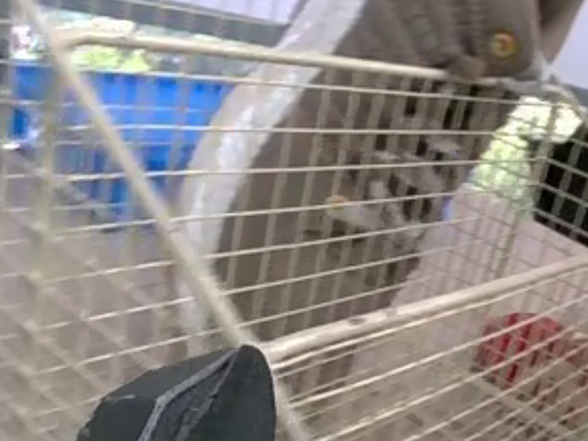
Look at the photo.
- I want to know how far pixel (393, 228) is from the camera. Tell me briefly.
- Approximately 11.0 inches.
- How far does the camera sit from pixel (90, 433)? Tell me briefly.
- Somewhere near 2.8 inches.
- Which of the two, pixel (399, 220) or pixel (466, 293), is further from the camera? Tell me briefly.
- Pixel (399, 220), it's more distant.
- camera to pixel (381, 147) distance pls
Tell me briefly.
- Maybe 10.6 inches.
- distance camera pixel (521, 334)
Tell me briefly.
- Somewhere near 15.1 inches.
- What's the range from the camera to pixel (405, 200)? Tell me briefly.
- Depth: 10.9 inches.
